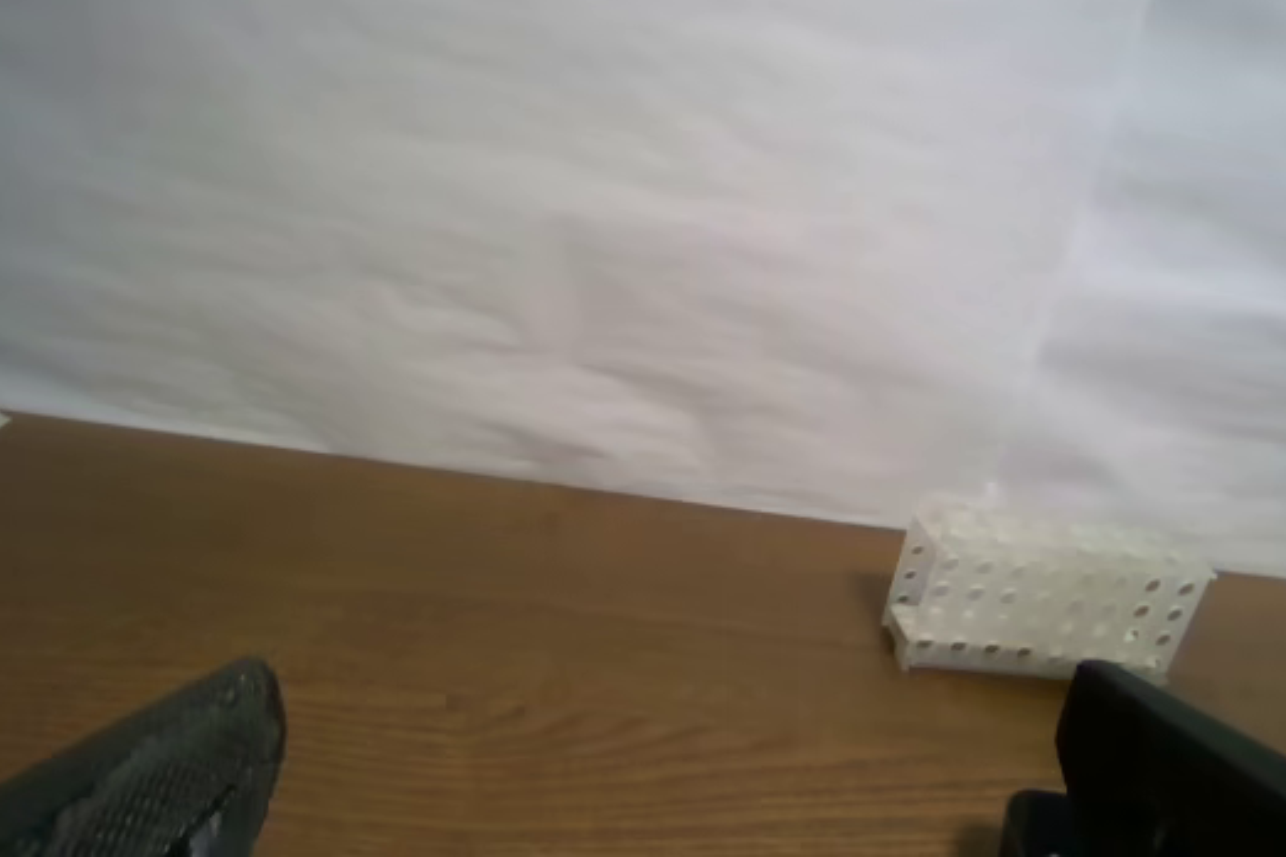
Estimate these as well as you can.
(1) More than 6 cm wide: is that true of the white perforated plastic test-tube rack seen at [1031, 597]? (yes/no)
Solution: yes
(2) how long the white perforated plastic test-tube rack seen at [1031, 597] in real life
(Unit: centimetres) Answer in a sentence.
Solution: I'd guess 18.5 cm.
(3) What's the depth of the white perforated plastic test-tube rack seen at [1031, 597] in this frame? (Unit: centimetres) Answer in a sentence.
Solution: That's 49.6 cm.
